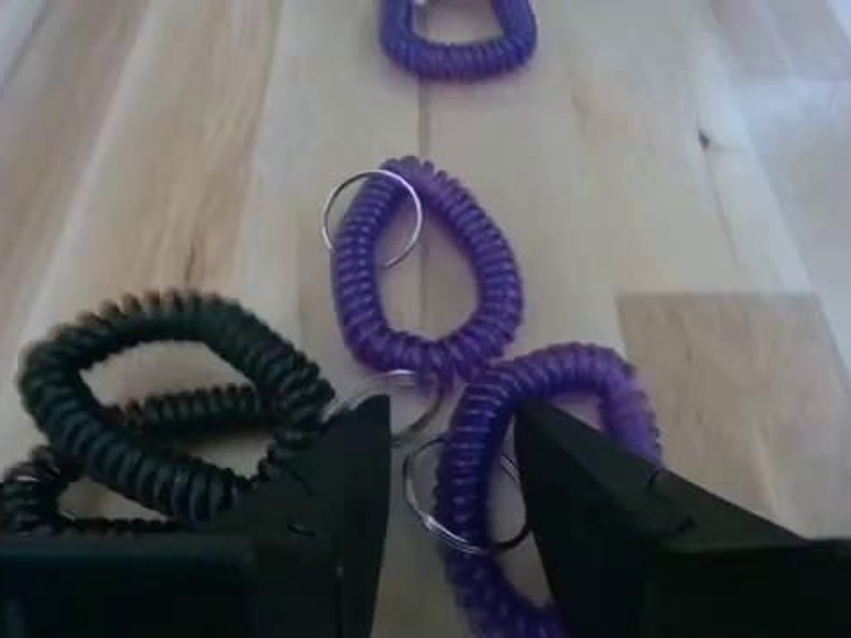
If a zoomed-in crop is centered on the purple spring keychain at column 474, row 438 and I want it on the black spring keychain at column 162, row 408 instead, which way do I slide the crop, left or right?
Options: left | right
left
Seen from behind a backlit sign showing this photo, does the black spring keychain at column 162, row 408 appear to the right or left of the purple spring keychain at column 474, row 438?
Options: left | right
right
